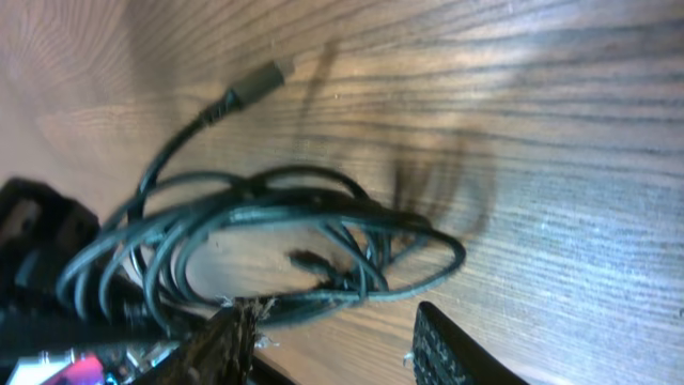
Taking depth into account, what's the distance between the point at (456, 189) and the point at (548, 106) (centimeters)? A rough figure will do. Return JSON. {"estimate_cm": 5}
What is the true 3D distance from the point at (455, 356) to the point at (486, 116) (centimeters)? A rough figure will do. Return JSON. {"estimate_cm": 10}
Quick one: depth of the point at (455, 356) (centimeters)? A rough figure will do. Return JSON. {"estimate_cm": 6}
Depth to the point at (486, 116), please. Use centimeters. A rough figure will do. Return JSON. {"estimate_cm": 13}
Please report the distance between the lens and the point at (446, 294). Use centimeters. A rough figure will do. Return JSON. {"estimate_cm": 19}
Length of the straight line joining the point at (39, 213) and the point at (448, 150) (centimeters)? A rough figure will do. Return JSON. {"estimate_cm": 19}
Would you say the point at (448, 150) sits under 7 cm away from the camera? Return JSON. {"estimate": false}
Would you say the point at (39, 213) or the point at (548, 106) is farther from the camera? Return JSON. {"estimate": "point at (39, 213)"}
